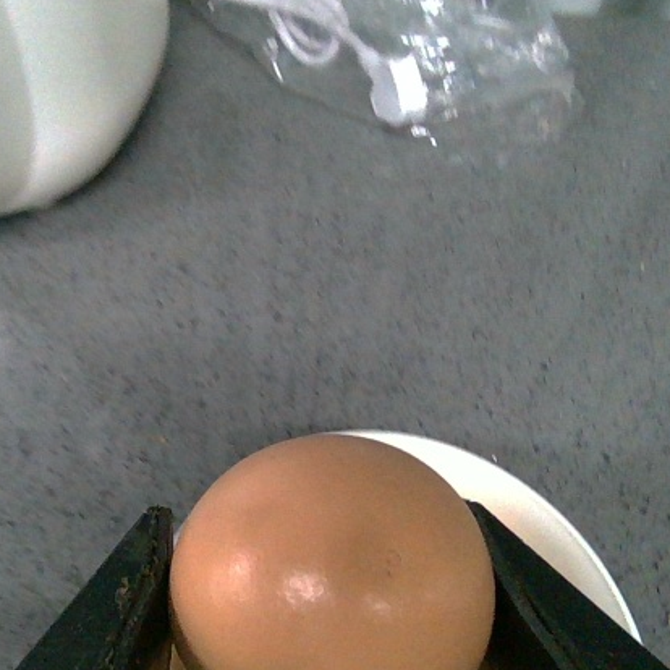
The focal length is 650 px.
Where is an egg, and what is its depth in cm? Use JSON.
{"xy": [332, 585], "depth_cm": 7.3}
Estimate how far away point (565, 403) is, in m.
0.24
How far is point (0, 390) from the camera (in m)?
0.25
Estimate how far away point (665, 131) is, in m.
0.35
